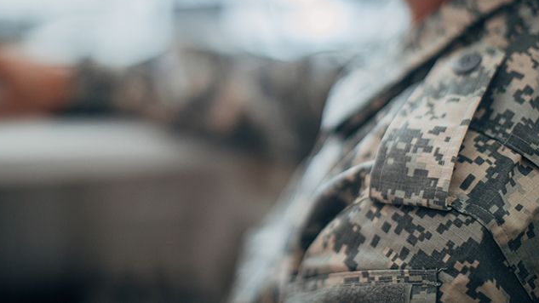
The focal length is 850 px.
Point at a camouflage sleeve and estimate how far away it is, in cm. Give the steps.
Position in the image: (220, 95)
Opposite edges: (74, 85), (322, 103)
Apparent size = √((322 − 74)² + (103 − 85)²) = 249 px
True size ≈ 30.0 cm
Depth = focal length × true size / apparent size = 850 × 30.0 / 249 = 102.4 cm
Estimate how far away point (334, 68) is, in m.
1.03
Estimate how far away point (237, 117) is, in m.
1.02
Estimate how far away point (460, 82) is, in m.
0.56
